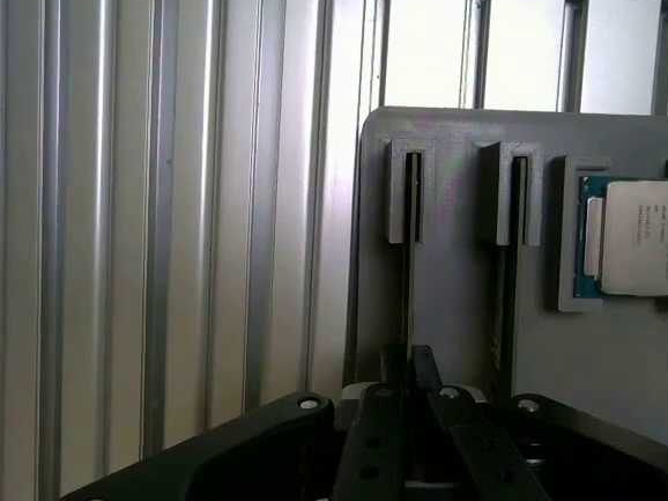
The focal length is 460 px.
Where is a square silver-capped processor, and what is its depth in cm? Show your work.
Position in the image: (653, 218)
Edges: (649, 295), (655, 180)
Apparent size = √((655 - 649)² + (295 - 180)²) = 115 px
True size ≈ 4.1 cm
Depth = focal length × true size / apparent size = 460 × 4.1 / 115 = 16.4 cm
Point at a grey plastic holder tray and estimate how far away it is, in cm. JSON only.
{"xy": [645, 365], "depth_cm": 17.9}
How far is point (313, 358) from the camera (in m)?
0.181
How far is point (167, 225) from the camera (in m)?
0.178
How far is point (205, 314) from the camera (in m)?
0.180
